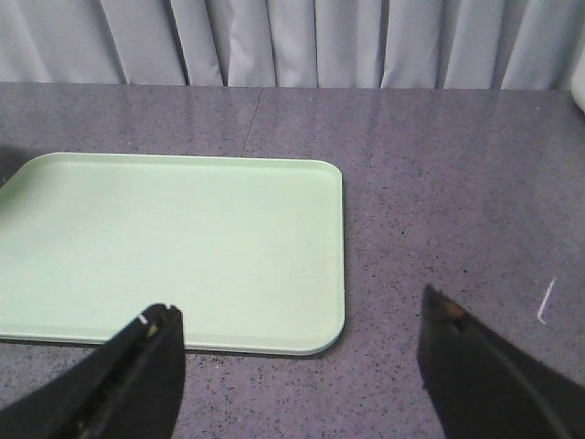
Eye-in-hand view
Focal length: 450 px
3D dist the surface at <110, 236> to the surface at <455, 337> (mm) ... 411
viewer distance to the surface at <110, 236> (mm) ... 446
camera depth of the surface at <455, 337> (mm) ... 92
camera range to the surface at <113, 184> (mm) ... 517
